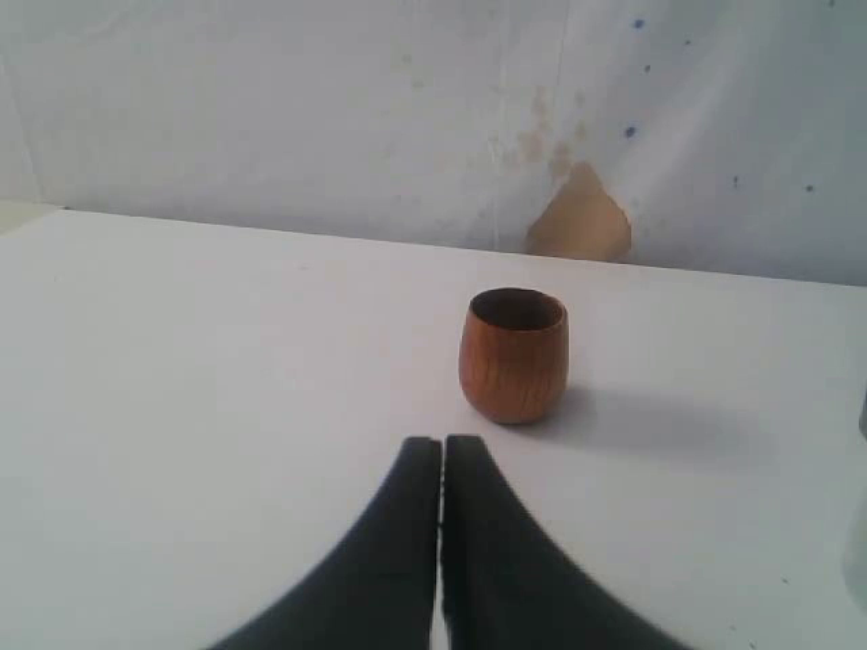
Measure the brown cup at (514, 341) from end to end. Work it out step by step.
Real size ~ 9.7 cm
Endpoints: (514, 289), (514, 423)
Apparent size = 423 - 289 = 134 px
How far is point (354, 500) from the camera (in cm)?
39.1
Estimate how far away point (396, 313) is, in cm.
61.2
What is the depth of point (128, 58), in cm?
74.8
